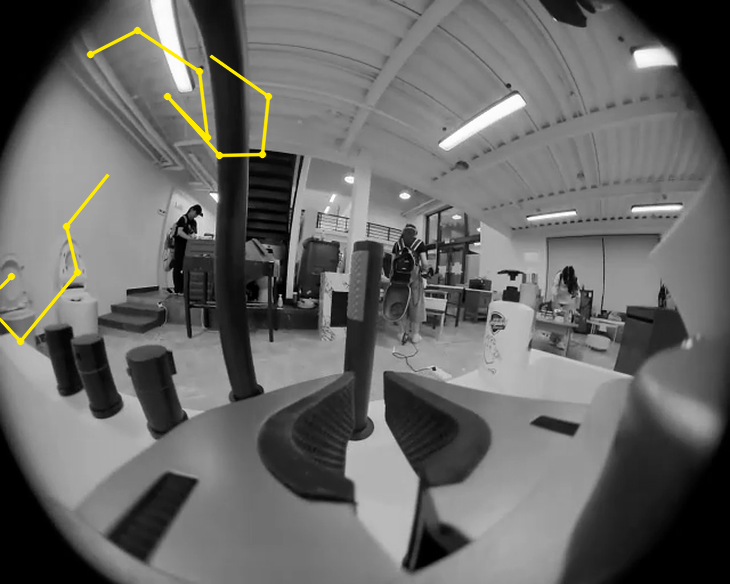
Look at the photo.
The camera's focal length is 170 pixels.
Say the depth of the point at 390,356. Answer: 1.66 metres.
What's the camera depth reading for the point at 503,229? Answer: 4.22 metres.
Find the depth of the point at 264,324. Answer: 2.02 metres.
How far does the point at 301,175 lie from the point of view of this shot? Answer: 2.36 metres.
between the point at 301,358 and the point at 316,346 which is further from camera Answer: The point at 316,346.
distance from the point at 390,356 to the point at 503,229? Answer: 5.33 metres.
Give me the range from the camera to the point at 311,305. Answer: 2.28 metres.
